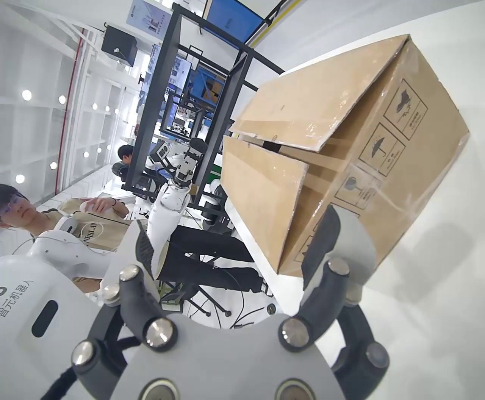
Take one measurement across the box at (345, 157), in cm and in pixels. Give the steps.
True span ≈ 28.5 cm
Opposite edges: (293, 72), (397, 241)
Span in the image = √((397 - 293)² + (241 - 72)²) = 198 px
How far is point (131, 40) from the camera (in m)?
2.78
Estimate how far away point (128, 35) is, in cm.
272.9
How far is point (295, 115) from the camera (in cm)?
21.6
